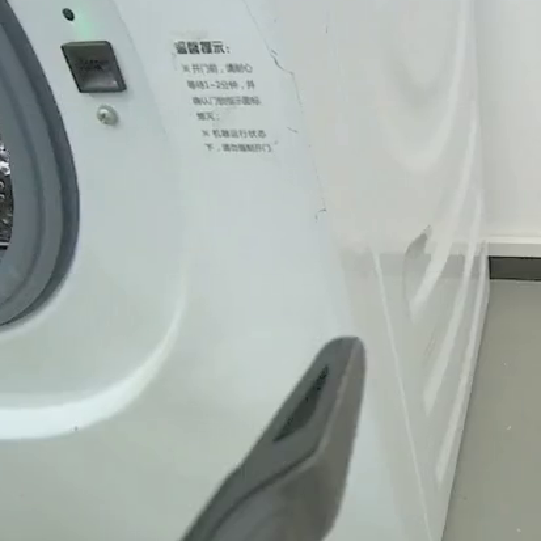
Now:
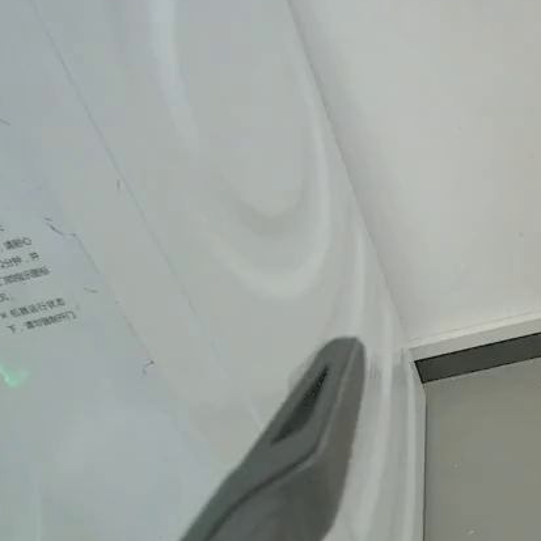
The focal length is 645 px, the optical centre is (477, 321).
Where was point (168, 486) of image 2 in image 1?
[301, 323]
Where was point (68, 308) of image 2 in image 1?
[267, 141]
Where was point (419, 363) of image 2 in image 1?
[493, 259]
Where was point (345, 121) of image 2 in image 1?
out of view
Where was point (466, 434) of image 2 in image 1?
[523, 338]
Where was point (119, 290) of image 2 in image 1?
[313, 134]
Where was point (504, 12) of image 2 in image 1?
out of view
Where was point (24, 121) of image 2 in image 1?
out of view
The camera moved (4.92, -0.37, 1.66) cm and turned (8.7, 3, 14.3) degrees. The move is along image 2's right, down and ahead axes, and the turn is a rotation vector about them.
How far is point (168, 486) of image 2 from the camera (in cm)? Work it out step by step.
Same point in image 1: (301, 323)
Lens distortion: small
With the camera's turn undone = (301, 323) rotated by (-8.7, -3, -14.3) degrees = (280, 471)
Parallax in x = 280 - 168 = 112 px
Pixels from centre = 280 - 477 = -197 px
Depth = (focal length * move right - pixels from centre * move ahead) / parallax = (645 * 4.92 - (-197) * 1.66) / 112 = (3173.4 - (-327.02)) / 112 = 3500.42 / 112 = 31.3 cm
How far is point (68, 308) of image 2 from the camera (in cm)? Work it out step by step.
Same point in image 1: (267, 141)
Lens distortion: small
With the camera's turn undone = (267, 141) rotated by (-8.7, -3, -14.3) degrees = (209, 300)
Parallax in x = 209 - 68 = 141 px
Pixels from centre = 209 - 477 = -268 px
Depth = (focal length * move right - pixels from centre * move ahead) / parallax = (645 * 4.92 - (-268) * 1.66) / 141 = (3173.4 - (-444.88)) / 141 = 3618.28 / 141 = 25.7 cm
